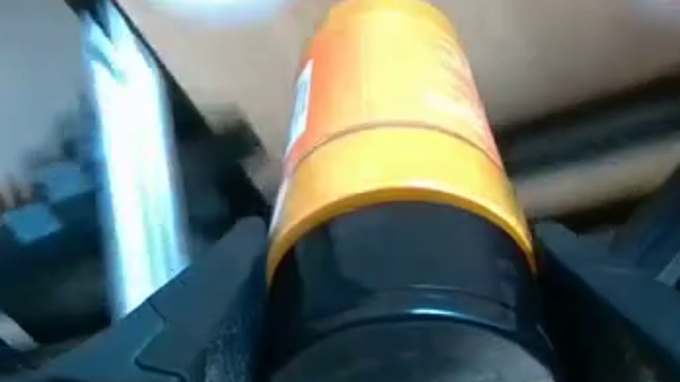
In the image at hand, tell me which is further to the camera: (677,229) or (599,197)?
(599,197)

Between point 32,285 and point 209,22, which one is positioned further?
point 32,285

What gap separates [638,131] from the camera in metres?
0.241

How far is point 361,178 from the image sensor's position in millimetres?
92

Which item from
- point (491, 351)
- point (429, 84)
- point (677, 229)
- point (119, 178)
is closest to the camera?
point (491, 351)

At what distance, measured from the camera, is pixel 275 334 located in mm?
83

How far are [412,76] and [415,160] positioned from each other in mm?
28

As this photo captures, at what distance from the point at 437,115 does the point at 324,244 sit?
1.30 inches

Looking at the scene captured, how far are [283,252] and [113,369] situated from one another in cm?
3.5

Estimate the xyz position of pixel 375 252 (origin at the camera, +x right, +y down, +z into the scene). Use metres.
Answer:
(0.005, 0.008, 0.083)

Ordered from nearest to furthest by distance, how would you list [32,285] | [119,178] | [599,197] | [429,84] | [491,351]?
[491,351]
[429,84]
[119,178]
[599,197]
[32,285]

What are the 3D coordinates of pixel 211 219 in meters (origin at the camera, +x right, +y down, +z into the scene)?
(-0.062, 0.013, 0.309)

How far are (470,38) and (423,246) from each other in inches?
6.81

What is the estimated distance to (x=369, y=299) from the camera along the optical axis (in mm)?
77

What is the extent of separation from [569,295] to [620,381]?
0.046 ft

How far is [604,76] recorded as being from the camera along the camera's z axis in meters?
0.240

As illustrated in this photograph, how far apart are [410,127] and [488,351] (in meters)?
0.039

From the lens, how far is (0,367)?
42.1 cm

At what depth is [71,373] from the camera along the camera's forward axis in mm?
62

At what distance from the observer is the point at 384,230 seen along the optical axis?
0.282 feet

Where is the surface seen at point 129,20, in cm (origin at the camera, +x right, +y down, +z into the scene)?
(-8.8, -7.1, 26.0)

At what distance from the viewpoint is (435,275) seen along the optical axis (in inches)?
3.13

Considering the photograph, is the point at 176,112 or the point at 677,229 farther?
the point at 176,112
